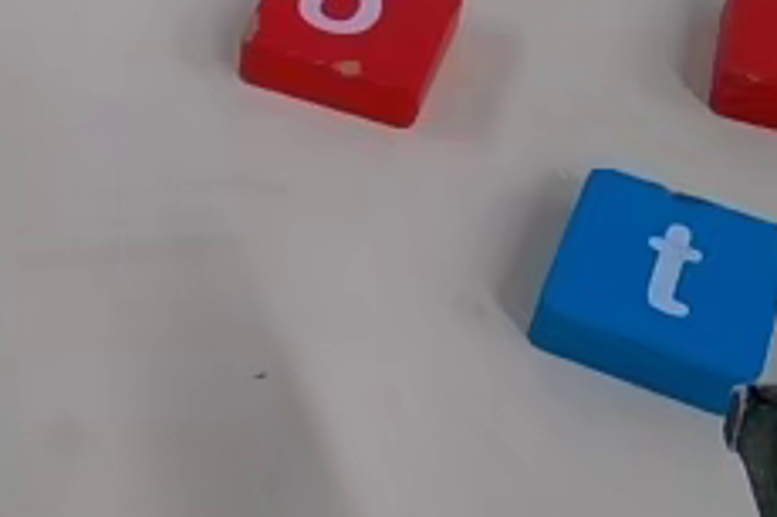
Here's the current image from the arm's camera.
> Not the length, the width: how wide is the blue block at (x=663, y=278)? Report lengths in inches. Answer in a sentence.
My estimate is 1.2 inches.
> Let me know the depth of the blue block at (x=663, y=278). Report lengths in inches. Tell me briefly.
7.4 inches from the camera.
